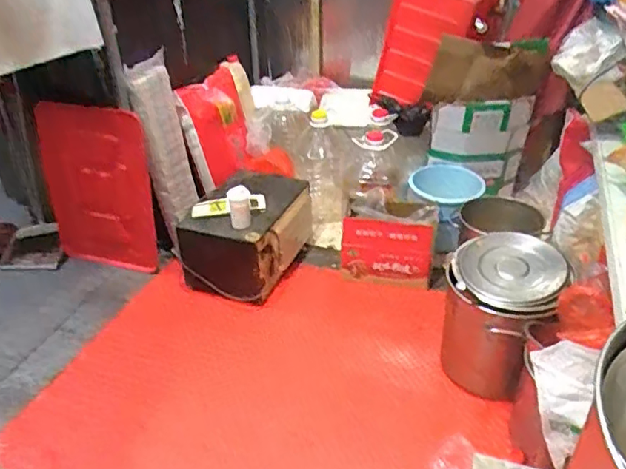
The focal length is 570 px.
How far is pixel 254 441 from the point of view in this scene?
5.492 ft

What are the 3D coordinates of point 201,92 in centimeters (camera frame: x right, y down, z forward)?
(-41.5, -53.0, 214.2)

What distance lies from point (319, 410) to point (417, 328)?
45.4 cm

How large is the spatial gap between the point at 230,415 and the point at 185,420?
0.474 ft

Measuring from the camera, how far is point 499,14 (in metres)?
2.108

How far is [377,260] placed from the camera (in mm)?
2088

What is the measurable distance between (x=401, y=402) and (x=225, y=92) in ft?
4.077

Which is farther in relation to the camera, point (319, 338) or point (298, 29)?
point (298, 29)

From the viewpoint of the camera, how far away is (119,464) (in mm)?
1632

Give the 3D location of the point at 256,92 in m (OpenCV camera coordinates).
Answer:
(-0.228, -0.579, 2.324)

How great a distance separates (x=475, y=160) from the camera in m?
2.293

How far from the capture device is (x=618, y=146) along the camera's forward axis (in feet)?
4.917

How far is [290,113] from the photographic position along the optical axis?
2.456 m

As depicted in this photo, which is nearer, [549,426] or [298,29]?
[549,426]

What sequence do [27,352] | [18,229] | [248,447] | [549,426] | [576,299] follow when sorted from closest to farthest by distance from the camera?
[549,426] → [576,299] → [248,447] → [27,352] → [18,229]

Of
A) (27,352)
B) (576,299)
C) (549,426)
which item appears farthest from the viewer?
(27,352)

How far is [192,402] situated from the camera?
6.011 feet

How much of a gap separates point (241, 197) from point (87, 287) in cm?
71.5

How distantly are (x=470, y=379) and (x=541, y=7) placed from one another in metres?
1.242

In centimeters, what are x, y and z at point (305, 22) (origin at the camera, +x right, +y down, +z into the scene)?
(-2.9, -84.9, 228.9)

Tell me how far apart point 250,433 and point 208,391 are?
0.228 meters

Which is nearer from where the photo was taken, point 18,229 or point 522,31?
point 522,31

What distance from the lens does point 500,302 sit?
153.7cm
